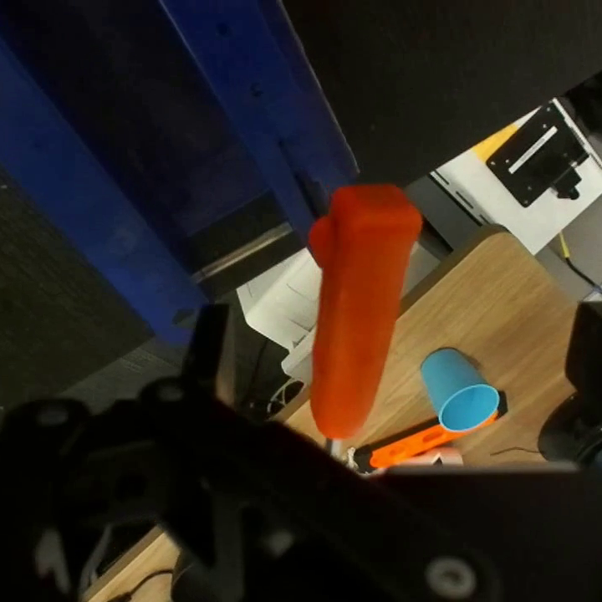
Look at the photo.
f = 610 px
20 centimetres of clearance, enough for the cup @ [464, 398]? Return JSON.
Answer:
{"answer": true}
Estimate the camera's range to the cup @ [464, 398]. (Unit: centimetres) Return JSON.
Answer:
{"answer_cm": 75.4}
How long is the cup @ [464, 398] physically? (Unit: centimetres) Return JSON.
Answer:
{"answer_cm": 10.4}
